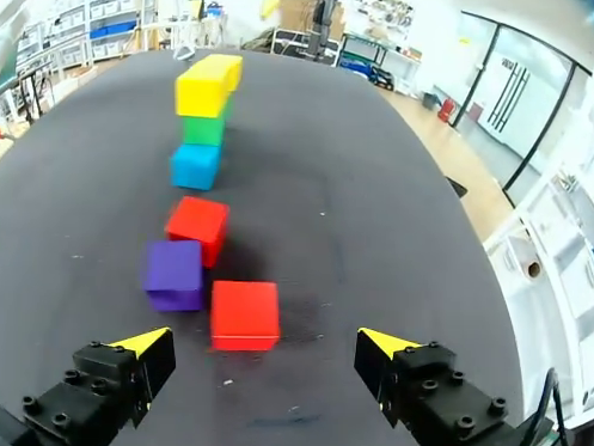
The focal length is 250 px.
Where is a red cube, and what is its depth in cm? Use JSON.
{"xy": [244, 306], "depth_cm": 11.9}
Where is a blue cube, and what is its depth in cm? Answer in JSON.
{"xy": [196, 162], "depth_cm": 17.9}
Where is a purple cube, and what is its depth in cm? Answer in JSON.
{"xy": [175, 261], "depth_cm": 12.6}
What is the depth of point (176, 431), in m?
0.10
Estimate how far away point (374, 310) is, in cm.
16.3
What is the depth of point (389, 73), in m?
3.36
